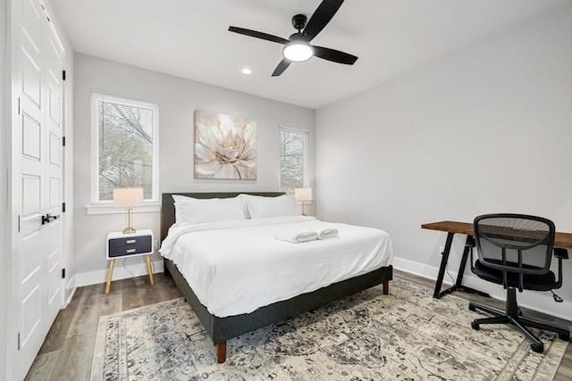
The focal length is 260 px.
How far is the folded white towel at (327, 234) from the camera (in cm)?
251.6
